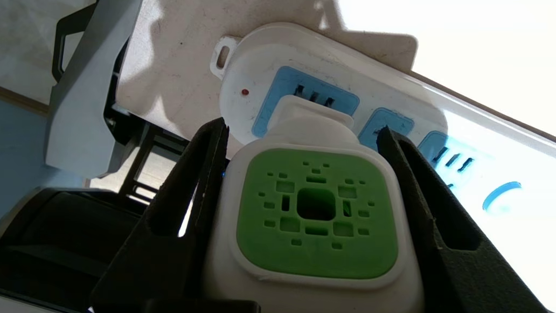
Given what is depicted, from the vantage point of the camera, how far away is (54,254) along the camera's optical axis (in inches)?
13.01

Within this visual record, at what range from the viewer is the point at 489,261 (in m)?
0.077

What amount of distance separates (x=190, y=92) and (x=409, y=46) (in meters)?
0.098

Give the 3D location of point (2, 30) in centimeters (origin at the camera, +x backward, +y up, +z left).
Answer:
(-95.8, 35.0, 76.7)

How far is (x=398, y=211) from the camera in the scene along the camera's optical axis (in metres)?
0.083

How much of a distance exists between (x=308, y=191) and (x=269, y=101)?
0.220ft

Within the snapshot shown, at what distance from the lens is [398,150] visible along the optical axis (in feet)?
0.366

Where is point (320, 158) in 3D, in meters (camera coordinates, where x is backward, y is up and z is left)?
(-0.089, 0.000, -0.011)

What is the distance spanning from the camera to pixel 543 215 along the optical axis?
163 millimetres

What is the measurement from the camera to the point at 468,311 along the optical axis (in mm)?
68

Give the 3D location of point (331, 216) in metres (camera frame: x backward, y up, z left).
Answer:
(-0.085, -0.014, -0.013)

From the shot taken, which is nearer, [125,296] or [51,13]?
[125,296]

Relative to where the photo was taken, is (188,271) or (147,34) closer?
(188,271)

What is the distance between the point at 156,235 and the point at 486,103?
143mm

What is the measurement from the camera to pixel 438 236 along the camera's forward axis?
3.27 inches

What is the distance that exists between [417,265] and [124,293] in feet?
0.207

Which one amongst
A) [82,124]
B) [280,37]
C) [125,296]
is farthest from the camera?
[82,124]

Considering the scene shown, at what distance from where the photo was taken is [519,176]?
0.498ft

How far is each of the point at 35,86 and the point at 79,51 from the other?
46.5 centimetres

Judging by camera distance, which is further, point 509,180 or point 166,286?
point 509,180

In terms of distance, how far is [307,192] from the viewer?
3.32 inches

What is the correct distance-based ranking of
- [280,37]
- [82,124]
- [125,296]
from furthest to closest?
[82,124] → [280,37] → [125,296]

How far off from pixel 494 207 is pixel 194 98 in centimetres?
14.7
